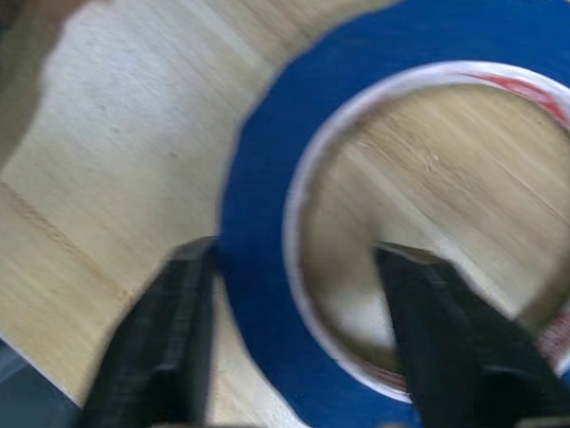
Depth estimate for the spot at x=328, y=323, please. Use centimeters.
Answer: Around 11.5 centimeters.
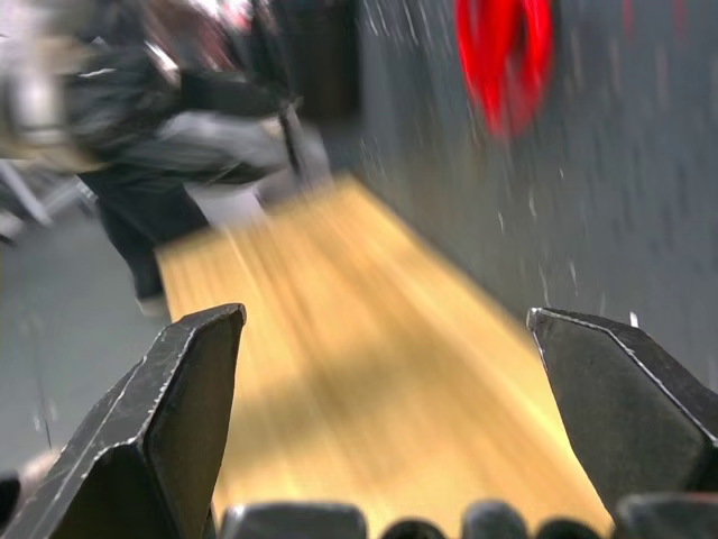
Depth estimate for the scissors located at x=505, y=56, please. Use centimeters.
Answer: Around 26.6 centimeters.
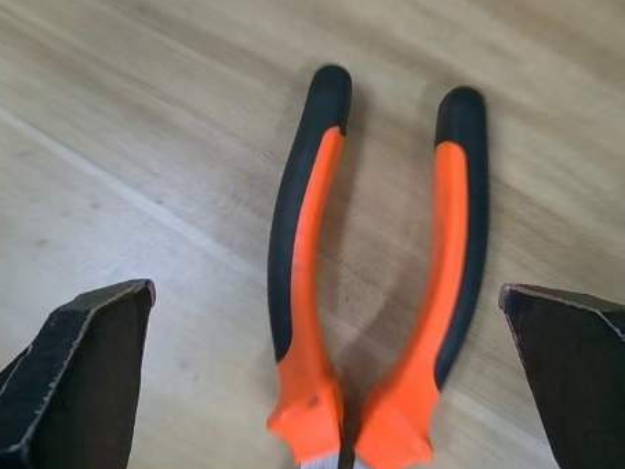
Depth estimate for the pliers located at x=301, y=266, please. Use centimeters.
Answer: Around 14.9 centimeters.
